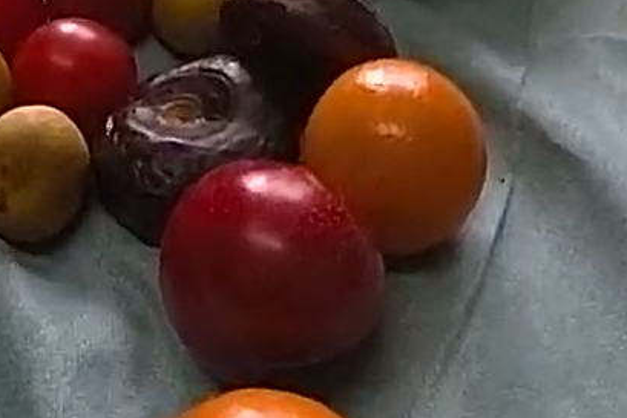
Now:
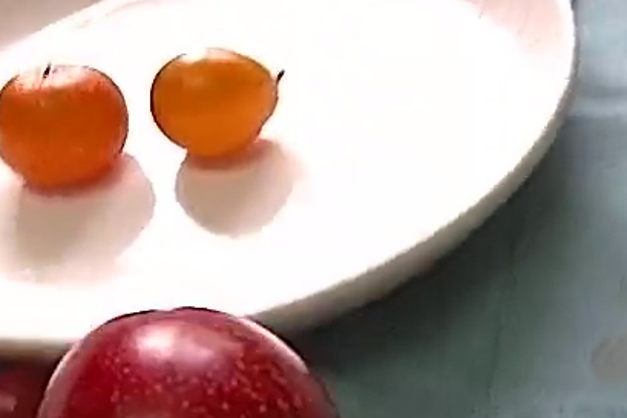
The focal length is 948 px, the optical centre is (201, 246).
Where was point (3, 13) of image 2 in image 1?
out of view
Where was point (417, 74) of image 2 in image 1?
out of view
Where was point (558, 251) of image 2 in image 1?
out of view
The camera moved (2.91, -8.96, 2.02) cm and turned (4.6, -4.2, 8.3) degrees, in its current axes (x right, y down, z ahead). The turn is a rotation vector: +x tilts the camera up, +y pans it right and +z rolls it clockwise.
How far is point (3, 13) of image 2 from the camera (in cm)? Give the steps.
Same point in image 1: out of view, so can't triangulate
Estimated depth ≈ 38.1 cm
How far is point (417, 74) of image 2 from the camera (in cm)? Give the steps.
Same point in image 1: out of view, so can't triangulate
Estimated depth ≈ 30.8 cm
